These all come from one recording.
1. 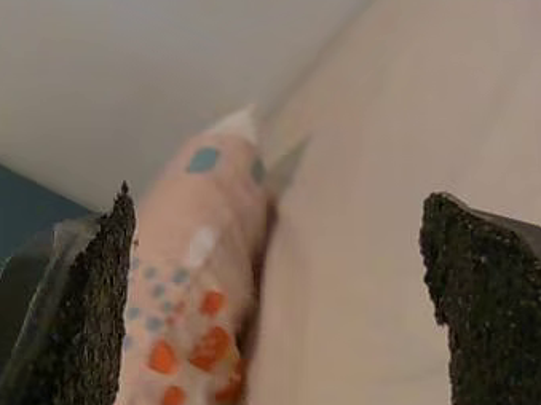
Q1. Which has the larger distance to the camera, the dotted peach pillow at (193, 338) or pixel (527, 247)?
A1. dotted peach pillow at (193, 338)

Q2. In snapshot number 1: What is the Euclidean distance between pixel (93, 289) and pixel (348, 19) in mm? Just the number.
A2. 877

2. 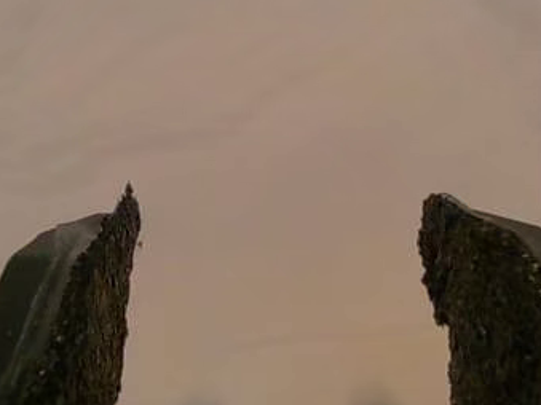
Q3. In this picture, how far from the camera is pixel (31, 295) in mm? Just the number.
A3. 70

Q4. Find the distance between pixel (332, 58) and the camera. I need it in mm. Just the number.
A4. 322

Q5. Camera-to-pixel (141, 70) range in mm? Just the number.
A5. 341

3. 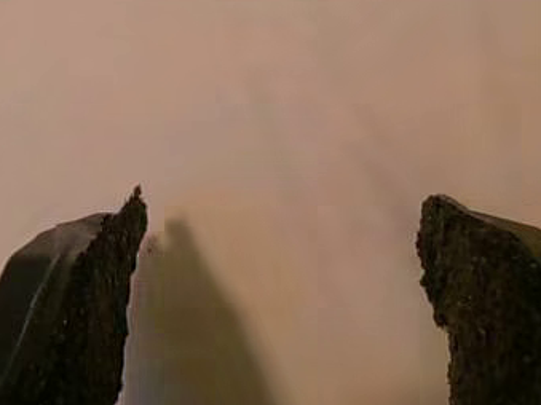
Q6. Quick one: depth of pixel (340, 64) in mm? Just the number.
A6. 141

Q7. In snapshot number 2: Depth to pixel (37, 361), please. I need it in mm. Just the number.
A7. 62

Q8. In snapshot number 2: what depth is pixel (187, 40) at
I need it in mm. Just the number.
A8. 354

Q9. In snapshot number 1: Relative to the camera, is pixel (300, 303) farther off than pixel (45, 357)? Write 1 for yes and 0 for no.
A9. 1

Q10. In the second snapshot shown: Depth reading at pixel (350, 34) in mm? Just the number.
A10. 333

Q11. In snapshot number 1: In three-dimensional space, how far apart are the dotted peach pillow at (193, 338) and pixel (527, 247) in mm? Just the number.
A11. 551

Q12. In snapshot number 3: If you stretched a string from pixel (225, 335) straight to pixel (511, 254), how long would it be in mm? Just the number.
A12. 53

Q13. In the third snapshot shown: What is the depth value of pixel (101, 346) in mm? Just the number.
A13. 82

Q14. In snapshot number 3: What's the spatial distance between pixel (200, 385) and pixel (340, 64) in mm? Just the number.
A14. 73

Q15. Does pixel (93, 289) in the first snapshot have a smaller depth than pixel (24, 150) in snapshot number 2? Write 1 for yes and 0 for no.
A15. 1

